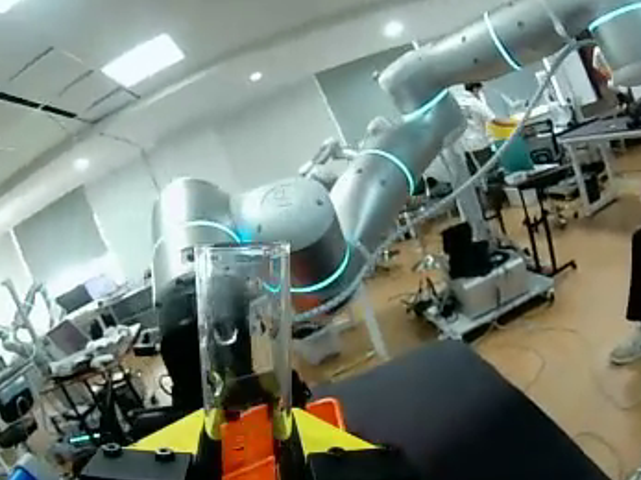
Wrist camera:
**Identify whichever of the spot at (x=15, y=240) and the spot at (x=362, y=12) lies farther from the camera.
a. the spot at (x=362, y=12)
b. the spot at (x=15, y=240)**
b

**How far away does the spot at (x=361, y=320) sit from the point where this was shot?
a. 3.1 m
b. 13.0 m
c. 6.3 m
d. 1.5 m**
a

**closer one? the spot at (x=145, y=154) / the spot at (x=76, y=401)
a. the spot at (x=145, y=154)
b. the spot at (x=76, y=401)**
b

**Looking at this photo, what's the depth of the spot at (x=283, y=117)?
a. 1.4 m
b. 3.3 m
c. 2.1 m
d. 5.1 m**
d

